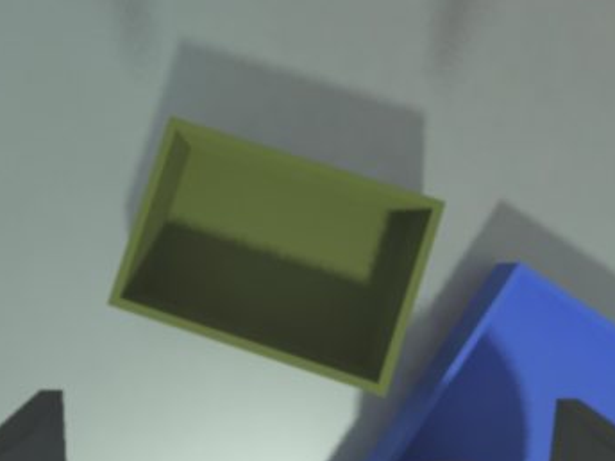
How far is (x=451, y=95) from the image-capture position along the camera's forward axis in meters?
0.229

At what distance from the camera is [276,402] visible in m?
0.218

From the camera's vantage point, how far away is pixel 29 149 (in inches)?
8.71

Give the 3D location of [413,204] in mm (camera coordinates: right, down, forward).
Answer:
(35, -9, 195)

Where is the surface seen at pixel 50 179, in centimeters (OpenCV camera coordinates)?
(-10.2, -2.0, 22.1)

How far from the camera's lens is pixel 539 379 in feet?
0.718

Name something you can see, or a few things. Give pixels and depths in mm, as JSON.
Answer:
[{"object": "tray", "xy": [278, 254], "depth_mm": 219}]

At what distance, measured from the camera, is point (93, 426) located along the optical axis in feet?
0.703

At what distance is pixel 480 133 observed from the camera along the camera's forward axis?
0.749ft

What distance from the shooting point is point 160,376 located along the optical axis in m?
0.217

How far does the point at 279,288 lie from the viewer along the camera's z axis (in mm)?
218
